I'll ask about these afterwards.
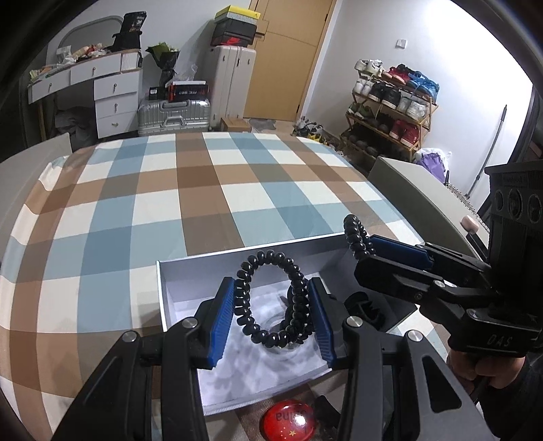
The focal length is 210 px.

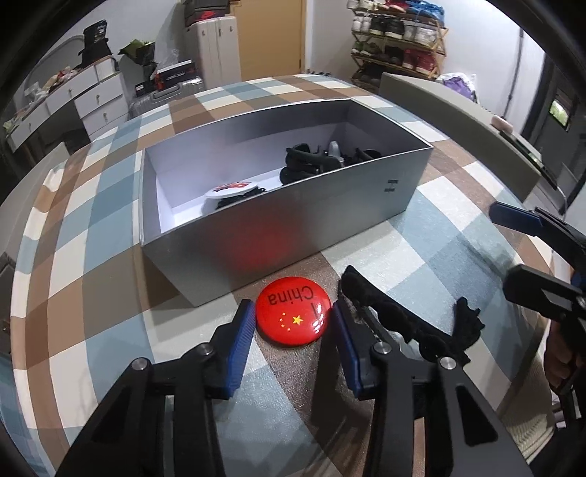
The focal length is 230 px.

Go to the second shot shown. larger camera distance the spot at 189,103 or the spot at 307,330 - The spot at 189,103
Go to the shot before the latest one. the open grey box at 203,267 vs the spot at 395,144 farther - The spot at 395,144
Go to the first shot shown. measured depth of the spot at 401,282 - 8.9 cm
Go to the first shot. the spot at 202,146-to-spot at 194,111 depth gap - 69.5 cm
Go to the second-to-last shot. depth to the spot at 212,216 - 24.9 cm
